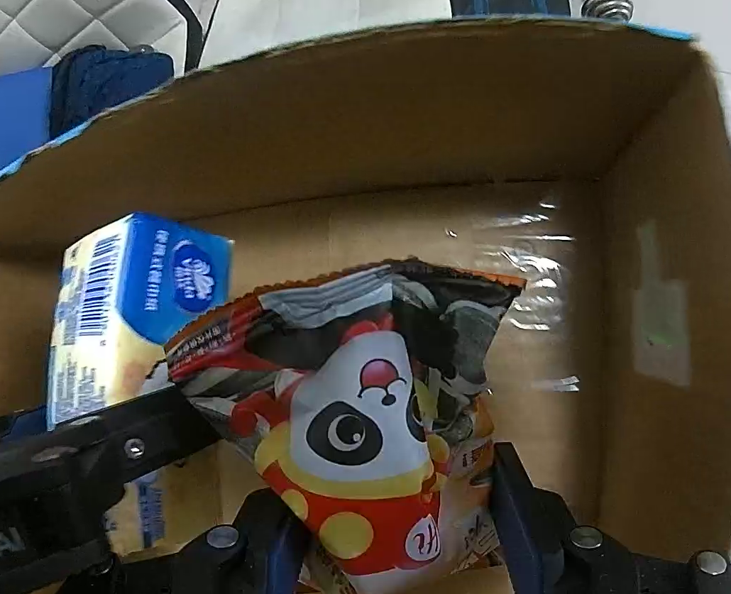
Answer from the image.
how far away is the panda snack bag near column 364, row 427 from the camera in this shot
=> 72 mm
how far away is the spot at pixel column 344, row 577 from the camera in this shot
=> 80 mm
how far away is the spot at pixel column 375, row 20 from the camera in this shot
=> 505 mm
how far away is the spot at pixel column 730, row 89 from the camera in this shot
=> 676 mm
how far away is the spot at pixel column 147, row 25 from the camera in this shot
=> 589 mm
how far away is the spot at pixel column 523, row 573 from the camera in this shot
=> 68 mm
